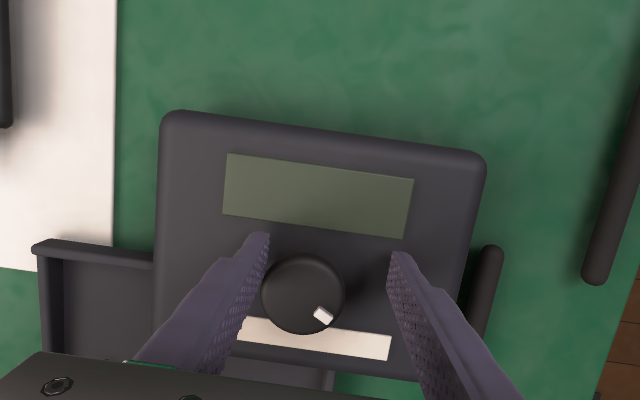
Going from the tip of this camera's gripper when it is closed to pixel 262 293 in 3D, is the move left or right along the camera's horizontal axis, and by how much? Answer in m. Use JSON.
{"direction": "left", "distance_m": 0.037}

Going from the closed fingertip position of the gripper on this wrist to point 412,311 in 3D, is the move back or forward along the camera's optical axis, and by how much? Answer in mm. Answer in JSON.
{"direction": "back", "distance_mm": 55}

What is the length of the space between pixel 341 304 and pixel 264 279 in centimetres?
4.5

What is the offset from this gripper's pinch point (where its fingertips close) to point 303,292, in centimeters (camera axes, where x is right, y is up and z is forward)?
(-1.4, -1.5, -1.4)

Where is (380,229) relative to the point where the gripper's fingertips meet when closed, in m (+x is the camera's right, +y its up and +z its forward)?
(0.031, 0.018, 0.002)

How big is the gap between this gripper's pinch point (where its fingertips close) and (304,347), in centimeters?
6.4

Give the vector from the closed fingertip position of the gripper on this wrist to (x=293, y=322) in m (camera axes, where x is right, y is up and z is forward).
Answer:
(-0.020, -0.033, -0.010)

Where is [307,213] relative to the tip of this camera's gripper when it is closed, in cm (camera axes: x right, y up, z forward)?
(-1.2, 2.8, 0.1)

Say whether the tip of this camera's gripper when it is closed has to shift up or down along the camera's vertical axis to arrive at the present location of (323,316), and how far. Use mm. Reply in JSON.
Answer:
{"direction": "down", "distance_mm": 28}

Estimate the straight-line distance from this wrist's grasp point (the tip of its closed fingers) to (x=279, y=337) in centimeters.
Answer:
6.4

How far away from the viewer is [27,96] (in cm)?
24.4

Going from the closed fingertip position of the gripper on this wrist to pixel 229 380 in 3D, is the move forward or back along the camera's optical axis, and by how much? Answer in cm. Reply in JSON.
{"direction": "back", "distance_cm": 13.4}

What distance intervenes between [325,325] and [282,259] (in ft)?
0.15

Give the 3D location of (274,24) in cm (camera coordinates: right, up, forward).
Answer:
(-3.1, 11.8, 23.4)

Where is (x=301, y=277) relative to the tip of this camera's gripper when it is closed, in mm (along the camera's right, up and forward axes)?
(-15, -6, -16)

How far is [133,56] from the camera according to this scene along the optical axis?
241 millimetres

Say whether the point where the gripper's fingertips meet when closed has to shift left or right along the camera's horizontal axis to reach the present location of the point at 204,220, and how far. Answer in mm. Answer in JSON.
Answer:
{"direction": "left", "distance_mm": 75}

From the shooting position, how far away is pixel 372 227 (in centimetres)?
20.7

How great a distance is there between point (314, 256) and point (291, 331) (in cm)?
4.5

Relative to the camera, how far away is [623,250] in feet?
0.85
